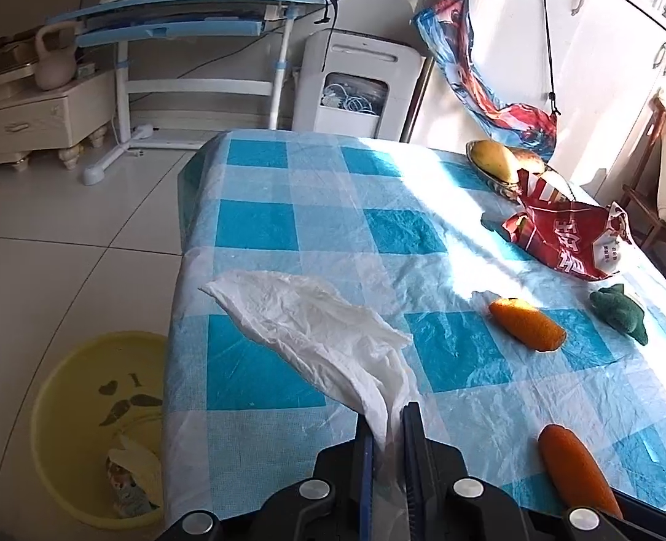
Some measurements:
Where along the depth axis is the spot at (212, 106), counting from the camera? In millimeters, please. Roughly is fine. 1370
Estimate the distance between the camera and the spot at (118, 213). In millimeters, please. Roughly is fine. 962
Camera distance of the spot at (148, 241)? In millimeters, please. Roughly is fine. 894
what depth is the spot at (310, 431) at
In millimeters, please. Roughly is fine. 156
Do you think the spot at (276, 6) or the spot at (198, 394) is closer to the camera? spot at (198, 394)
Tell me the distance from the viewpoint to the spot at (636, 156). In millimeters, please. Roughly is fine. 1085
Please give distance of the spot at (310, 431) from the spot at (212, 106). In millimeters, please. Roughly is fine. 1498
